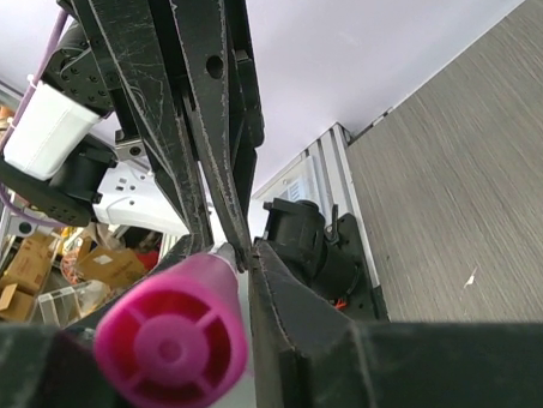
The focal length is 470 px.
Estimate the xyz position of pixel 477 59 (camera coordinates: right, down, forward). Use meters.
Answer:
(0.267, -0.188, 0.624)

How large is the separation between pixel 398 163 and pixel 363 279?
0.553 ft

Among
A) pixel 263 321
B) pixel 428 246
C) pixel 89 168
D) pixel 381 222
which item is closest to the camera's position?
pixel 263 321

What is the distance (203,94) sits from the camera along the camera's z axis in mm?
183

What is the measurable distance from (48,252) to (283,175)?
345.9 centimetres

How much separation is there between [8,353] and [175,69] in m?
0.172

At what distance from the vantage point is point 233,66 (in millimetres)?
204

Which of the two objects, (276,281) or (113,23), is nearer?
(276,281)

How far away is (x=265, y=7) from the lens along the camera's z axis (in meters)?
0.675

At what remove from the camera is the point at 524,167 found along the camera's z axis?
495 millimetres

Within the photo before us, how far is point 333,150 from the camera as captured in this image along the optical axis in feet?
2.551

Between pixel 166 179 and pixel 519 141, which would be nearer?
pixel 166 179

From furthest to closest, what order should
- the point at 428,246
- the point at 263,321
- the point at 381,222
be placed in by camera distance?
the point at 381,222 → the point at 428,246 → the point at 263,321

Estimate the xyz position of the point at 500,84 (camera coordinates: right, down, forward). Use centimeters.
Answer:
(27.2, -14.2, 57.5)

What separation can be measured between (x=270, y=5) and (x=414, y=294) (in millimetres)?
442

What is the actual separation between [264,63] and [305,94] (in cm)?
8.8

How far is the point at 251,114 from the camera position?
23.4 cm

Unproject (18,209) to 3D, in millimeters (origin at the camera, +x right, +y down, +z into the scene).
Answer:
(-339, 8, 602)

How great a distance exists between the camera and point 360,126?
32.27 inches

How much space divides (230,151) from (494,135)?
1.427ft

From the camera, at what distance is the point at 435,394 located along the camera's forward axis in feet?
0.106

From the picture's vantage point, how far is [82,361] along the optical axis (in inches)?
1.70

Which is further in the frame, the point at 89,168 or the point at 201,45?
the point at 89,168
